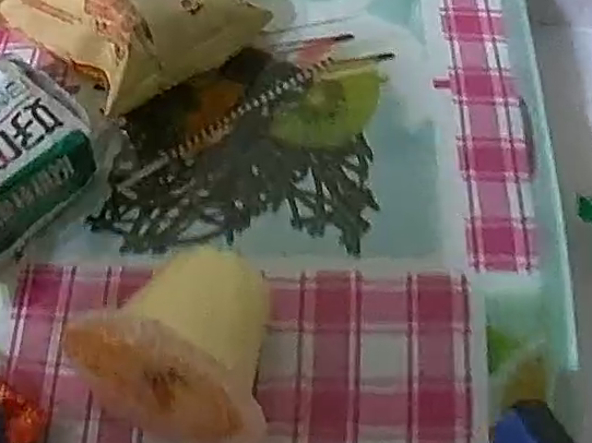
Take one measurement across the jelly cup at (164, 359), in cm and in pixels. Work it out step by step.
Real span ≈ 4.1 cm
Opposite edges: (161, 437), (168, 259)
Span in pixels = √((168 − 161)² + (437 − 259)²) = 178 px
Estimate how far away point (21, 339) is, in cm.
17.2
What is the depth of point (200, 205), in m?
0.185
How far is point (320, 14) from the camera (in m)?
0.212
